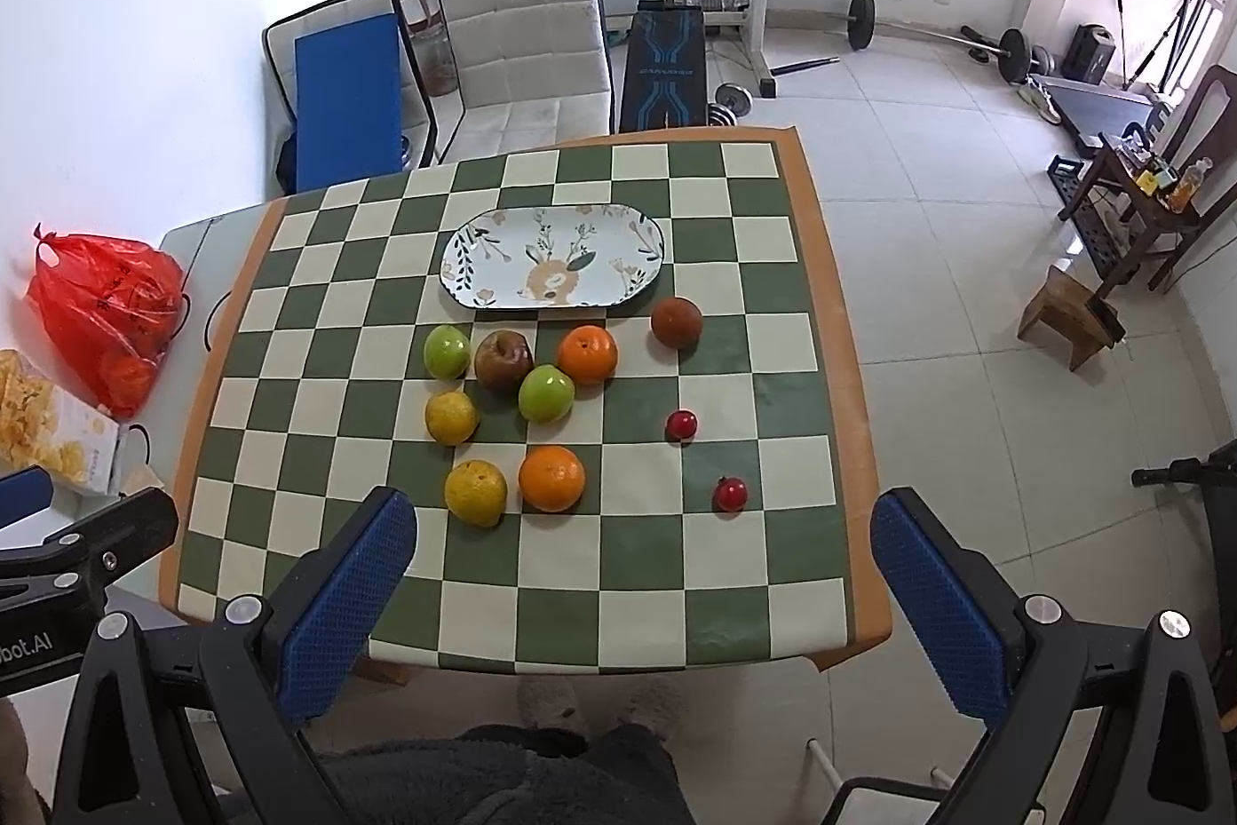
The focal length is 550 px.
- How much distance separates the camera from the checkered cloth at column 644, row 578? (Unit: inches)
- That's 19 in.
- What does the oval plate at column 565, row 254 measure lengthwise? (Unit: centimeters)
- 28 cm or so.
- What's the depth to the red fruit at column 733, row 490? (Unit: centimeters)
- Approximately 50 cm.
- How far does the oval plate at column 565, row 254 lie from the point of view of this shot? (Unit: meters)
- It's 0.67 m away.
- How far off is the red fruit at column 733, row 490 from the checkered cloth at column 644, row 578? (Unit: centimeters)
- roughly 12 cm
